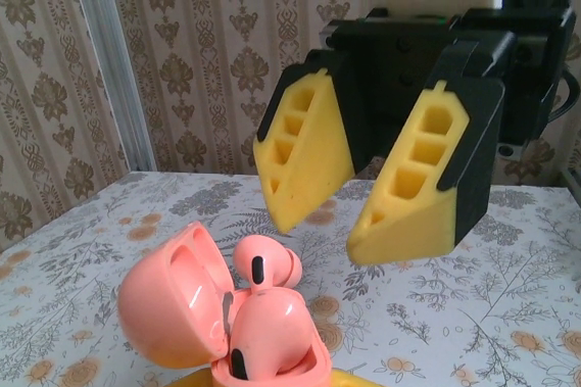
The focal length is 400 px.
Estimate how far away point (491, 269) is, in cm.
39.4
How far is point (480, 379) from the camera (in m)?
0.286
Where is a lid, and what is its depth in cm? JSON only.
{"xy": [176, 295], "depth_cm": 5.9}
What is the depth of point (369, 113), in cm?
19.1
